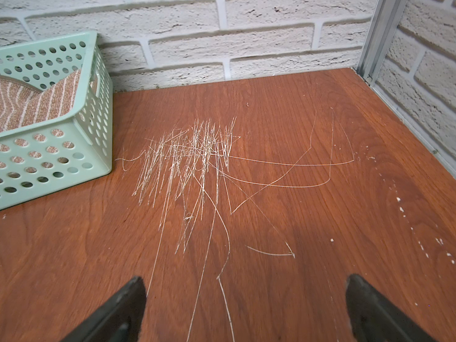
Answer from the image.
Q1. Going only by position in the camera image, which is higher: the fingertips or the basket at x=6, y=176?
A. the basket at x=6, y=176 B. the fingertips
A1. A. the basket at x=6, y=176

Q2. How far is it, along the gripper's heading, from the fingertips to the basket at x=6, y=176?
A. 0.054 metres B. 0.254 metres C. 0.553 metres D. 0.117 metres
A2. D. 0.117 metres

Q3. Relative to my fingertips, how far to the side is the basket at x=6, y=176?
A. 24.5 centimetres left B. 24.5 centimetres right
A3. A. 24.5 centimetres left

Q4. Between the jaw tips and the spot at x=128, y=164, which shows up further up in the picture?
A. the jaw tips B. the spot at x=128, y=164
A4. B. the spot at x=128, y=164

